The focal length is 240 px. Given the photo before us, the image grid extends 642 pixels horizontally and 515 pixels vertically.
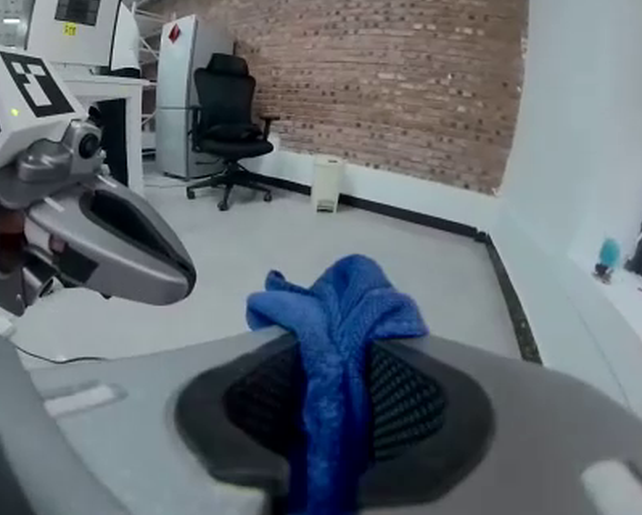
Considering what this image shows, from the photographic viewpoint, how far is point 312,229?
4.994 ft

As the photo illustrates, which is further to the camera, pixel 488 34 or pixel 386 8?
pixel 386 8

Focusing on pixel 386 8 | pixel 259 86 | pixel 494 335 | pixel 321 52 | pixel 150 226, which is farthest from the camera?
pixel 259 86

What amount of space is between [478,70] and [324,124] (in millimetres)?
1298

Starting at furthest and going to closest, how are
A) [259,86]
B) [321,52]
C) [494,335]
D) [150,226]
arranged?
[259,86], [321,52], [494,335], [150,226]

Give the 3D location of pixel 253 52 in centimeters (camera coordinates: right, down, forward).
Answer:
(-72.1, -196.9, 182.3)

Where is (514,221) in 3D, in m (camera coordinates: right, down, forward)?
(1.054, -0.154, 1.093)

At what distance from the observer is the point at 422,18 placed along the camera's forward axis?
1128 millimetres

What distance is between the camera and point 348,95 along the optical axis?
165.4 cm

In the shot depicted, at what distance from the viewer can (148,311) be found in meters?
0.764

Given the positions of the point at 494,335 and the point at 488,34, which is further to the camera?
the point at 488,34

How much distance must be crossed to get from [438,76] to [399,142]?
1.897ft

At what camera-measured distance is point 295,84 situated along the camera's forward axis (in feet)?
5.912

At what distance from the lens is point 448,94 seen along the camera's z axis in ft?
4.354

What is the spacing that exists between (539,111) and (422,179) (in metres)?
0.937

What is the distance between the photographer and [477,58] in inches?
43.96

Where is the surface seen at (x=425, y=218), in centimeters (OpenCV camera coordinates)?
(80.9, -28.5, 175.9)

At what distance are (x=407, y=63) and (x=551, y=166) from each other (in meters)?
1.275

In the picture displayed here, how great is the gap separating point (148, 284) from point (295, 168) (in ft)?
7.100

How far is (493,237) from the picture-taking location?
4.581 ft

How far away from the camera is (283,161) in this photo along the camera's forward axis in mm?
2148

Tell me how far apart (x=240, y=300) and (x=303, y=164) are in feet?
5.049

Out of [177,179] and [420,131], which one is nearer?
[420,131]
